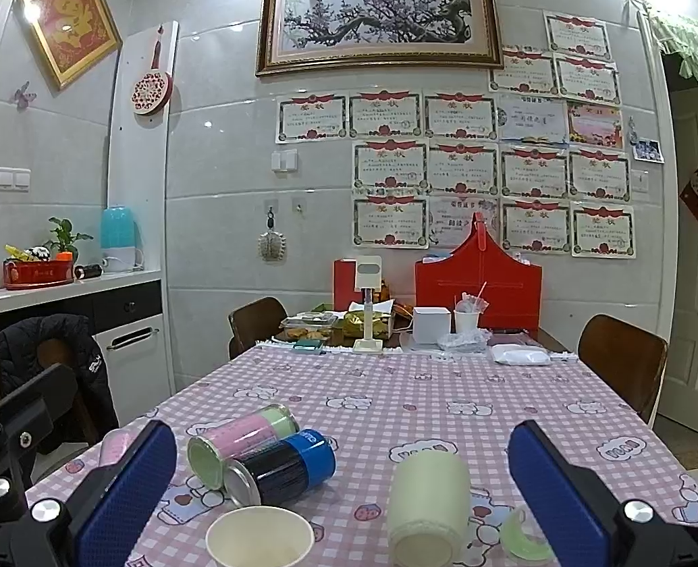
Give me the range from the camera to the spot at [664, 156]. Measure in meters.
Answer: 1.252 meters
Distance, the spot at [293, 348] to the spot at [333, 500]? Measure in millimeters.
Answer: 617 millimeters
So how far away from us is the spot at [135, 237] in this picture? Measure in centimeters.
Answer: 164.3 centimeters
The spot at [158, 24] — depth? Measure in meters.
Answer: 1.571 meters
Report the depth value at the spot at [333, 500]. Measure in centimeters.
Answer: 41.0 centimeters
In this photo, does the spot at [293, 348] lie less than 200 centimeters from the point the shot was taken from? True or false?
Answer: true
